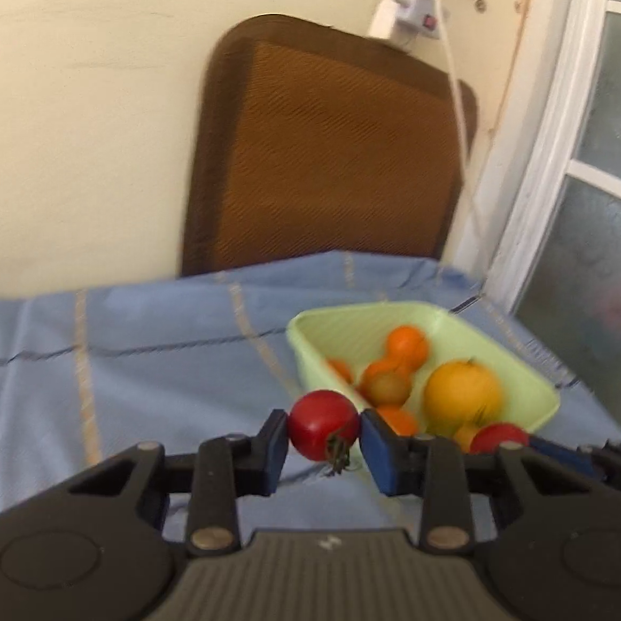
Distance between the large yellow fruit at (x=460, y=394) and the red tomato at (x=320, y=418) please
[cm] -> I'd say 15.4 centimeters.
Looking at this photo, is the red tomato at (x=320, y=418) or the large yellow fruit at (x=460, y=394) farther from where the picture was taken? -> The large yellow fruit is further.
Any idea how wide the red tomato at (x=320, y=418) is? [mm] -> It's about 26 millimeters across.
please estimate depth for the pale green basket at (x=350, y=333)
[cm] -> 33.9 centimeters.
